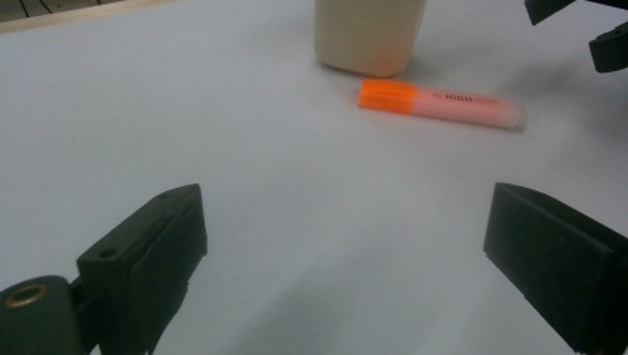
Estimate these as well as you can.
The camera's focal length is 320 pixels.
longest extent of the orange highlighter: 12.0 centimeters
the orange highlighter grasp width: 2.0 centimeters
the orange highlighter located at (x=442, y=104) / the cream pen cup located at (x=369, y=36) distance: 7.5 centimeters
